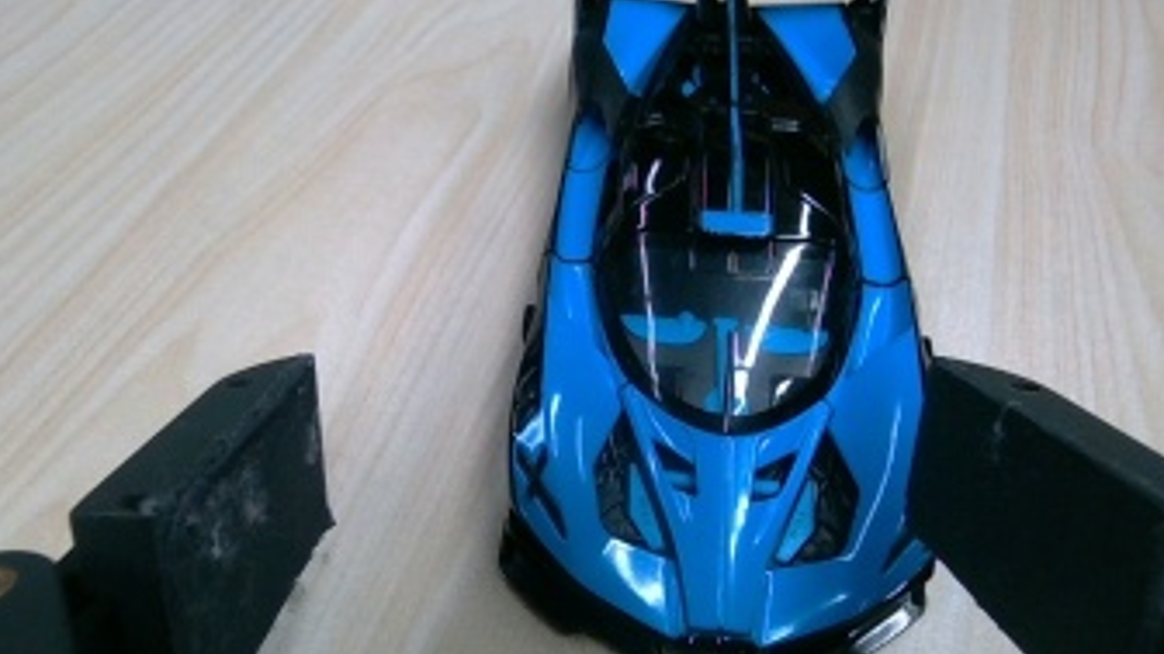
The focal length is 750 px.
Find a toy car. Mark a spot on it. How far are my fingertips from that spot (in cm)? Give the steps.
Where the fingertips would meet: pixel (619, 389), depth ≈ 11.2 cm
Toy car: pixel (715, 406), depth ≈ 11.3 cm
Forward = object depth - fingertip depth = 11.3 - 11.2 = 0.1 cm
Right of the fingertips ≈ 1.5 cm
Down from the fingertips ≈ 0.3 cm
Straight-line distance = sqrt(forward^2 + right^2 + down^2) = sqrt(0.1^2 + 1.5^2 + 0.3^2) = 1.5 cm
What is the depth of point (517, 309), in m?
0.154
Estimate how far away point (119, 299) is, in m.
0.159
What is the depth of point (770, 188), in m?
0.119
